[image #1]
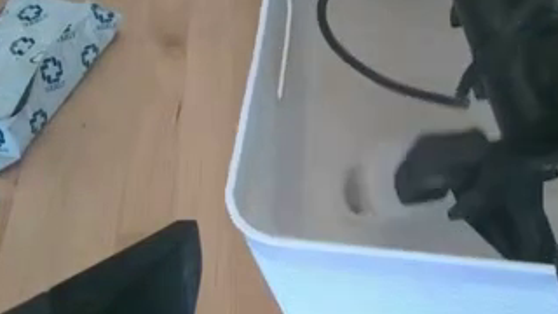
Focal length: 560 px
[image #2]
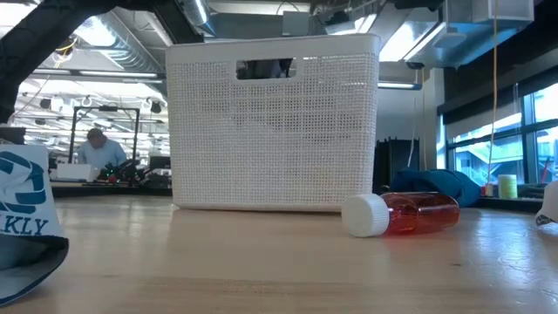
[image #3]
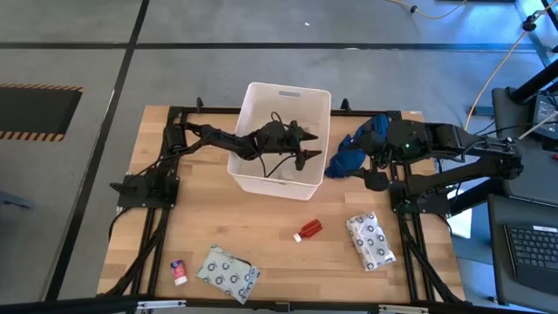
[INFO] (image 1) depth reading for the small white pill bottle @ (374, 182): 46.6 cm
